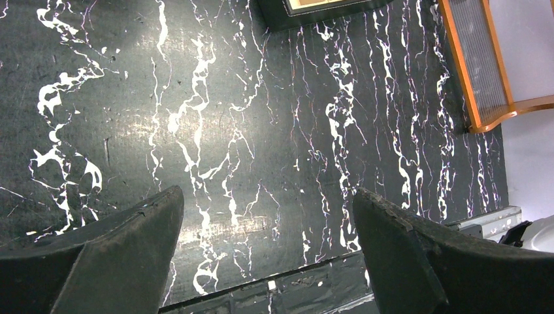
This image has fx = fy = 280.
[INFO] the surface at column 100, row 131 distance to camera: 10 inches
[INFO] the surface at column 92, row 149 distance to camera: 10 inches
[INFO] the surface at column 490, row 156 distance to camera: 25 inches
[INFO] the surface at column 414, row 237 distance to camera: 3 inches
